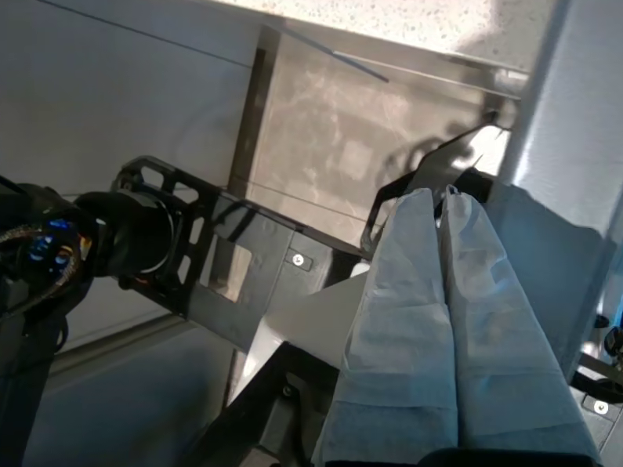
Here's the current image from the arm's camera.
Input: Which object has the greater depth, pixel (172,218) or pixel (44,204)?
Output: pixel (172,218)
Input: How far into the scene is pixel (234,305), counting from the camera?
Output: 22.6 inches
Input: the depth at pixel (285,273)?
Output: 21.2 inches
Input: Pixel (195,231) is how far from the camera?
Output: 23.0 inches
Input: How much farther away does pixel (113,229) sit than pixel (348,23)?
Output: 3.1 inches
